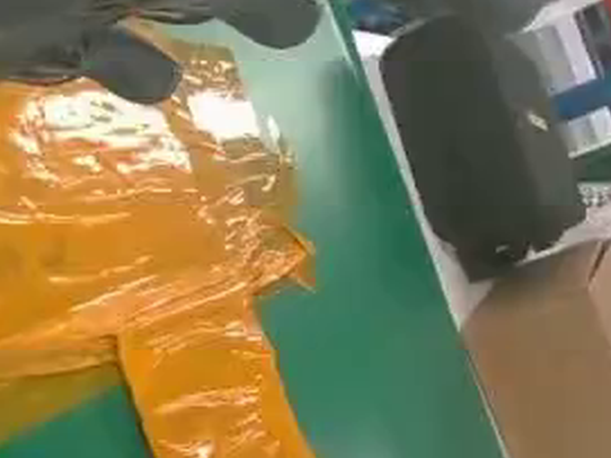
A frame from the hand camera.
straight-line distance pixel <528, 350> to pixel <445, 159> (m) = 0.190
depth to pixel <445, 159> (m) = 0.887
depth reading for pixel <467, 192> (m) = 0.885
